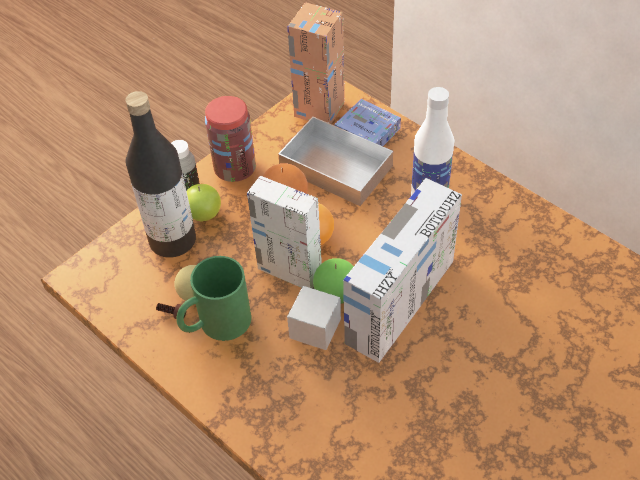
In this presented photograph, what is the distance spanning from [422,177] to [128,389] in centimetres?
124.2

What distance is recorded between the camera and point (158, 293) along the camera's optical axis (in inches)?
55.06

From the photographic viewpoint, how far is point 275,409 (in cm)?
126.8

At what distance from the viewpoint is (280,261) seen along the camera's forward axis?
1.370 m

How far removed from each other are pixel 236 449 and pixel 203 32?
2.285m

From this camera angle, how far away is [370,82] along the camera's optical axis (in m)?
3.060

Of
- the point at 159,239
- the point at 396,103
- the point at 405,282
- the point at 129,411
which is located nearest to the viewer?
the point at 405,282

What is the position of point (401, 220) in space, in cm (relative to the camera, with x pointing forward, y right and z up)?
(126.6, 11.3, 2.7)

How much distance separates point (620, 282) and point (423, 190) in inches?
13.60

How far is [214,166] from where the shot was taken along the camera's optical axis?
5.004 feet

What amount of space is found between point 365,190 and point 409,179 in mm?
90

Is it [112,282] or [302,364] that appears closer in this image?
[302,364]

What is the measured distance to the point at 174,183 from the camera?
4.358 feet

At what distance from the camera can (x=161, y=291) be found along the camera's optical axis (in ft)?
4.595

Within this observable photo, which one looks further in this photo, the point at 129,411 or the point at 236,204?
the point at 129,411

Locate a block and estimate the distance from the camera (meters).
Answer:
[314, 317], 1.292 meters

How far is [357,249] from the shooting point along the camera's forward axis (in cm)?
143.9

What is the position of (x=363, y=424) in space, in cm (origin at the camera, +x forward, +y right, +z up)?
(124.9, 5.9, -25.2)
